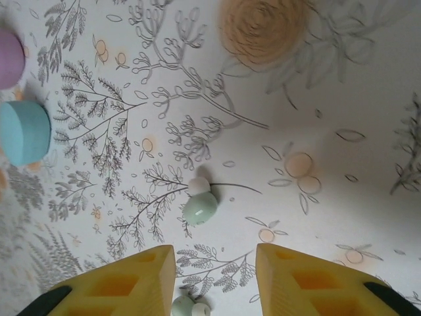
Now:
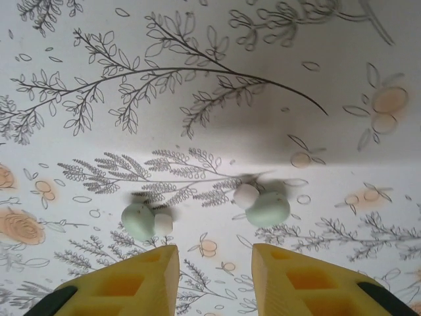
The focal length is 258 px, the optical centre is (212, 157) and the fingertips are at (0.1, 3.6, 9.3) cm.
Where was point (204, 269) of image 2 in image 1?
out of view
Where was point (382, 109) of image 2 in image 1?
[298, 174]
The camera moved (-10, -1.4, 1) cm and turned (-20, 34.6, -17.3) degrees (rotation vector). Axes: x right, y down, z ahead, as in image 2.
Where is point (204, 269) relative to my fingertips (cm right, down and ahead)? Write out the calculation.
Match in image 1: out of view, so can't triangulate
Depth by eye ≈ 16.0 cm
Right of the camera = (x - centre x) * depth / focal length = (204 - 212) * 16.0 / 258 = -0.5 cm
Down from the camera = (y - centre y) * depth / focal length = (269 - 157) * 16.0 / 258 = 6.9 cm
Offset = (right, down, depth) - fingertips = (-0.5, 6.9, 16.0) - (0.1, 3.6, 9.3) = (-0.6, 3.3, 6.7) cm
Between the fingers? no
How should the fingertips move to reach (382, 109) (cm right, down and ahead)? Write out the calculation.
Match in image 1: (298, 174)
Lens distortion: small
With the camera's turn undone = (298, 174) rotated by (20, -34.6, 17.3) degrees = (143, 82)
Parallax in x = 143 - 382 = -239 px
Pixels from centre = 143 - 212 = -69 px
Depth = (focal length * move right - pixels from centre * move ahead) / parallax = (258 * (-10) - (-69) * 1) / (-239) = (-2580 - (-69)) / (-239) = -2511 / (-239) = 10.5 cm
Right of the camera = (x - centre x) * depth / focal length = (382 - 212) * 10.5 / 258 = 6.9 cm
Down from the camera = (y - centre y) * depth / focal length = (109 - 157) * 10.5 / 258 = -2.0 cm
Offset = (right, down, depth) - fingertips = (6.9, -2.0, 10.5) - (0.1, 3.6, 9.3) = (6.8, -5.6, 1.2) cm
Between the fingers? no
